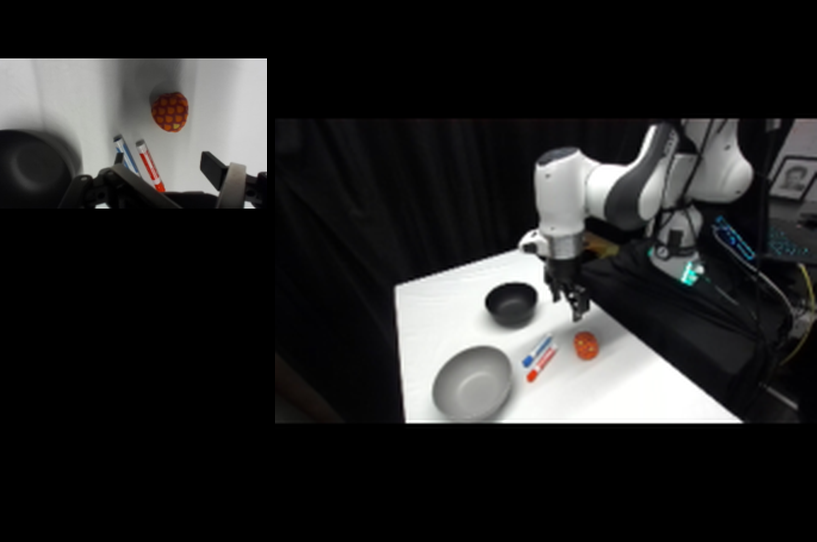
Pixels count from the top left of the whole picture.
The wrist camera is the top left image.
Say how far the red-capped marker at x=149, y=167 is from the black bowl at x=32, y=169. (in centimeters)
23.4 cm

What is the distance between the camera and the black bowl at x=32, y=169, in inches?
11.4 in

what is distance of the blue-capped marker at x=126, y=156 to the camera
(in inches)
10.9 in

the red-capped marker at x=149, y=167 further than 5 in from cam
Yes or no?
Yes

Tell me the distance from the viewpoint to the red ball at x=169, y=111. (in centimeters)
21.8 cm

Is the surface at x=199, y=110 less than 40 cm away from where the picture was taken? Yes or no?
Yes

